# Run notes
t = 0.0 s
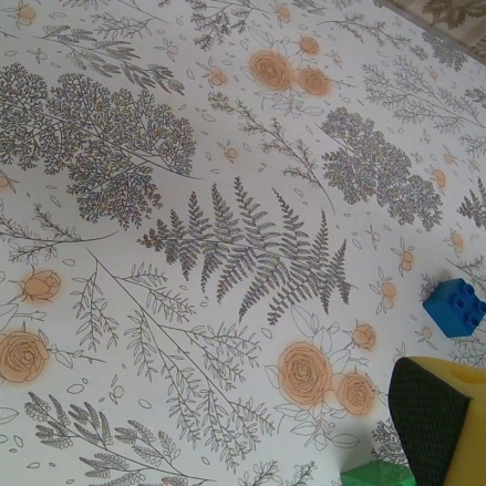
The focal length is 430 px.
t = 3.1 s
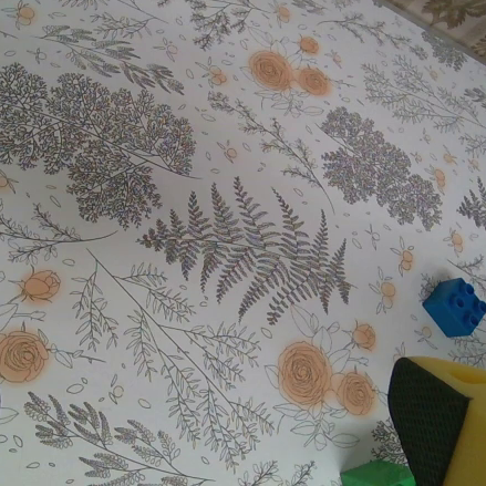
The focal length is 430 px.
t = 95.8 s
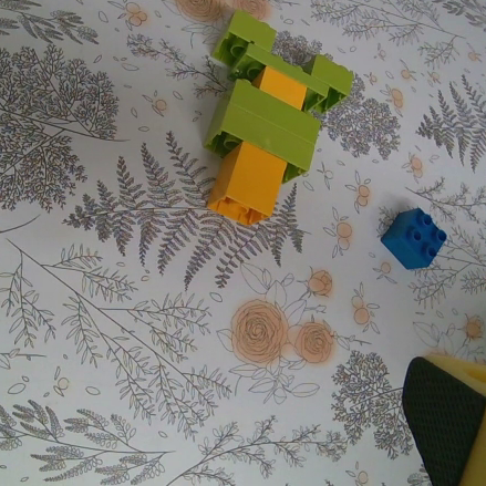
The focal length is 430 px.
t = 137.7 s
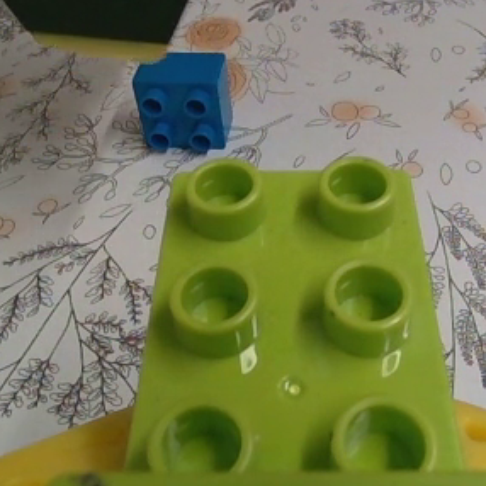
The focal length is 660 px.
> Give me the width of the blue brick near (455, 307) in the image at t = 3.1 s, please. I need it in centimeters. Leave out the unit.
3
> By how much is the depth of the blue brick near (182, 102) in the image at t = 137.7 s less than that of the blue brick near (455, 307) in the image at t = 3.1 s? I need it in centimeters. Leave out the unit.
8
